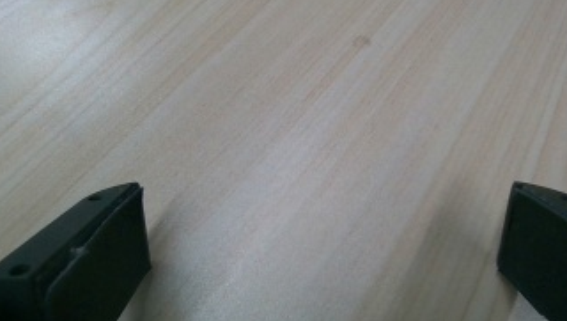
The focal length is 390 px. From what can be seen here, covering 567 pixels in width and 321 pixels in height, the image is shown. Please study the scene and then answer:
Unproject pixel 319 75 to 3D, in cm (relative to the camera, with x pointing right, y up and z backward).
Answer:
(1.2, 2.8, -12.9)

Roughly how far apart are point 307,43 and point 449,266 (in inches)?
3.37

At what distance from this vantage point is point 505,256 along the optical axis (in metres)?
0.091

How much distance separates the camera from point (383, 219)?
0.105 metres

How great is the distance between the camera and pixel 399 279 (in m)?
0.097

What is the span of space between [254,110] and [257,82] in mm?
11

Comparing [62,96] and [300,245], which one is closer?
[300,245]

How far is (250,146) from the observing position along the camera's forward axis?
116mm

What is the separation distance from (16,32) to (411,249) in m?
0.151

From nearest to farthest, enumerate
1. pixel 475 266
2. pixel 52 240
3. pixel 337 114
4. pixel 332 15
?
pixel 52 240
pixel 475 266
pixel 337 114
pixel 332 15

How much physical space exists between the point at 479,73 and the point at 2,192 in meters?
0.152

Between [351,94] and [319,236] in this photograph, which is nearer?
[319,236]

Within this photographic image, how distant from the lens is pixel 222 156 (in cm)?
11.4

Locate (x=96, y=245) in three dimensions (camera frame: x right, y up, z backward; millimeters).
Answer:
(-32, -15, -66)

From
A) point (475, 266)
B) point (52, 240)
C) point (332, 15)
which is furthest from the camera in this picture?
point (332, 15)

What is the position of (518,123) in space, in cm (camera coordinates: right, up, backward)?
(7.4, 1.2, -12.1)

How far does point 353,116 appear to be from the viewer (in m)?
0.121

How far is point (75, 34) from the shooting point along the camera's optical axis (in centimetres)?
13.8

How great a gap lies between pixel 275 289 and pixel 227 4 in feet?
0.346

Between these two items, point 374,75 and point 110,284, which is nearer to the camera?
point 110,284

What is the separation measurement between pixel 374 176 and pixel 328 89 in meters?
0.034

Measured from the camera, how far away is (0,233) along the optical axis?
10.2cm

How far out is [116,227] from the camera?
7.2 centimetres
